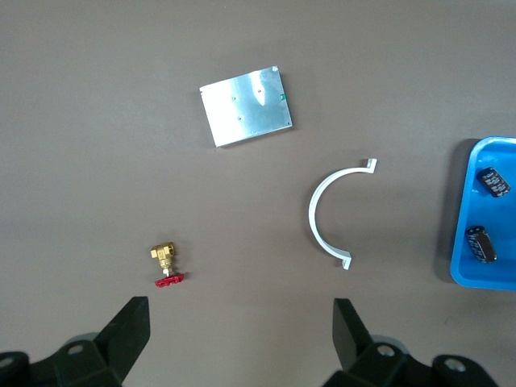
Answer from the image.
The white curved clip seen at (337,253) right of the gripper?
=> yep
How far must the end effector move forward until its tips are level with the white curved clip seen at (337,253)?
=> approximately 0.380 m
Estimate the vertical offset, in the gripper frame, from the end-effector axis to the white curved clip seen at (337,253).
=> down 0.071 m
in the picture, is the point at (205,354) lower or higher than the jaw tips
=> lower
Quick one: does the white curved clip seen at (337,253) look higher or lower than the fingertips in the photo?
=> higher
